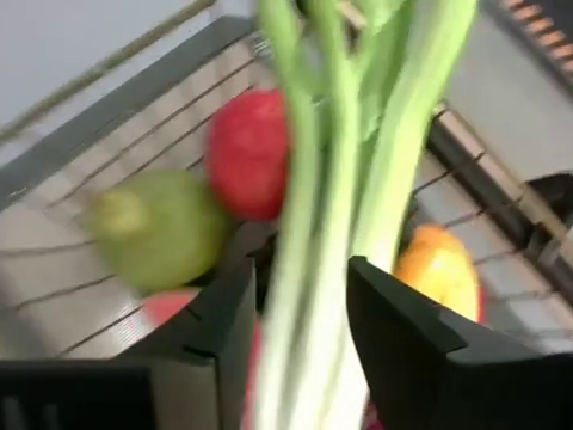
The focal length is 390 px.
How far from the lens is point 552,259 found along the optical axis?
1.027ft

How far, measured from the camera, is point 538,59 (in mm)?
357

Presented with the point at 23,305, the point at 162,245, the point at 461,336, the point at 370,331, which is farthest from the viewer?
the point at 23,305

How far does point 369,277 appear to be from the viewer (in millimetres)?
91

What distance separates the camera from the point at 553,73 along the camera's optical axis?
35.6cm

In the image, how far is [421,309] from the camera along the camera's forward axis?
0.243ft

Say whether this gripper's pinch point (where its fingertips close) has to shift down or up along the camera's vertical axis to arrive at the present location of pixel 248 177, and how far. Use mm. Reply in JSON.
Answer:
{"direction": "up", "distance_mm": 40}

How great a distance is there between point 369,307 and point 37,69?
310mm

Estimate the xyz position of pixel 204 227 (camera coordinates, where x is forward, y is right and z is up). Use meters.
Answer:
(0.237, -0.050, -0.008)

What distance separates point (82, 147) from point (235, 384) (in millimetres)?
262

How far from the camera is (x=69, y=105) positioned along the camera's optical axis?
0.282 meters

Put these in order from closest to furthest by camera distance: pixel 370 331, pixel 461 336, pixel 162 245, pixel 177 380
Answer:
pixel 177 380
pixel 461 336
pixel 370 331
pixel 162 245

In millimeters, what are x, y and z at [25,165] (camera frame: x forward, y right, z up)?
(270, -187, 35)

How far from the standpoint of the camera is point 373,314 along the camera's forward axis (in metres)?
0.085

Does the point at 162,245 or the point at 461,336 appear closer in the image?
the point at 461,336

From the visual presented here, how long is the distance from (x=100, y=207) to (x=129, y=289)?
0.082 metres

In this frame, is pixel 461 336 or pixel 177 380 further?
pixel 461 336

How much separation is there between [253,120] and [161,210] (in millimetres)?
75

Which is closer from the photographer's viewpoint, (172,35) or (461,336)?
(461,336)

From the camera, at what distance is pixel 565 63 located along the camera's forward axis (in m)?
0.360

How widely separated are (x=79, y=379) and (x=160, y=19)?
0.329 metres

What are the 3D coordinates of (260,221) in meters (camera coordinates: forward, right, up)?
(0.256, -0.017, -0.004)

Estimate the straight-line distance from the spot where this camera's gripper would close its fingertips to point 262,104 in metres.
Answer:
0.152

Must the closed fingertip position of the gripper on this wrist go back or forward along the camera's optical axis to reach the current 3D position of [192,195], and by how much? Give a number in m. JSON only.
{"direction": "forward", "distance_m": 0.124}

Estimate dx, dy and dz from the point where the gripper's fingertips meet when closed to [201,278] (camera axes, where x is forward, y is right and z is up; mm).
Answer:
(148, -64, -24)

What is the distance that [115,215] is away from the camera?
21.0 cm

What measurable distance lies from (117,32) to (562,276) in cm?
39.9
